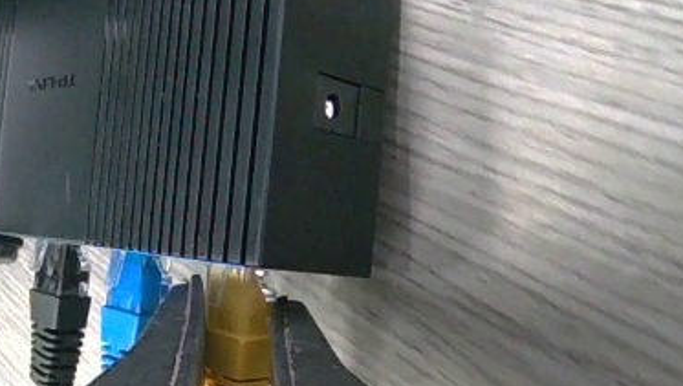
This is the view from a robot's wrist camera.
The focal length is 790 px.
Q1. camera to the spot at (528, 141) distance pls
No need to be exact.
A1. The depth is 13 cm.

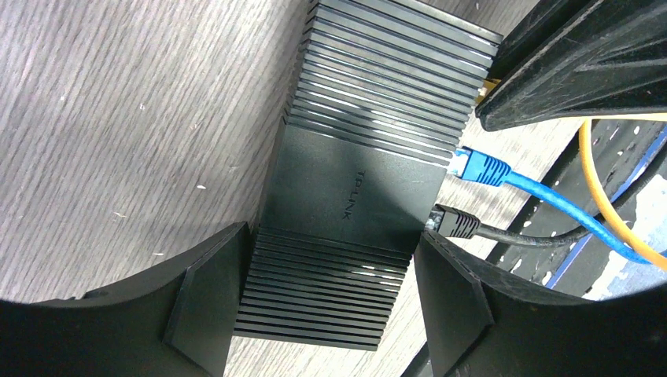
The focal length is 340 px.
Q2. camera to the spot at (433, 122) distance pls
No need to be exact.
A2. The depth is 12 cm.

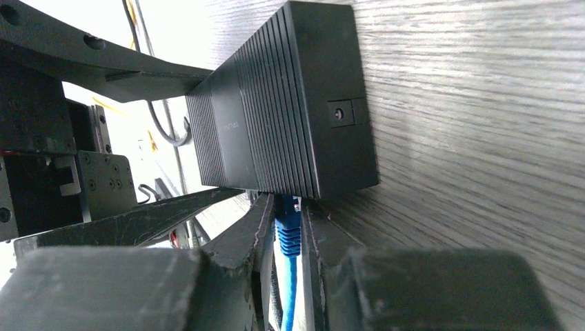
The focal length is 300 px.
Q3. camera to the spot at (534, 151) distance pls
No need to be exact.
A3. The depth is 7 cm.

